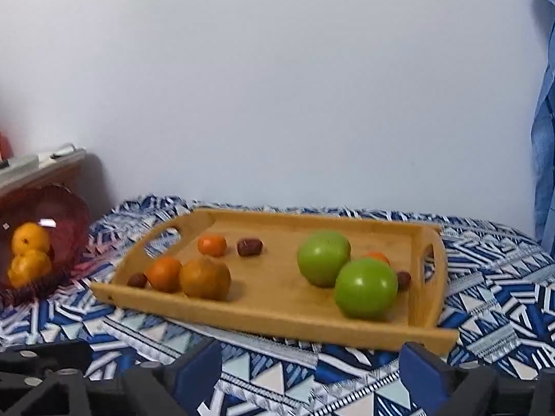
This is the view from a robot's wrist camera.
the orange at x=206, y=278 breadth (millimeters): 49
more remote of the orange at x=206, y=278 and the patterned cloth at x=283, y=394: orange
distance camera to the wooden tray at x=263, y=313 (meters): 0.33
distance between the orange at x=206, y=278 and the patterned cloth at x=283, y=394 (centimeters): 13
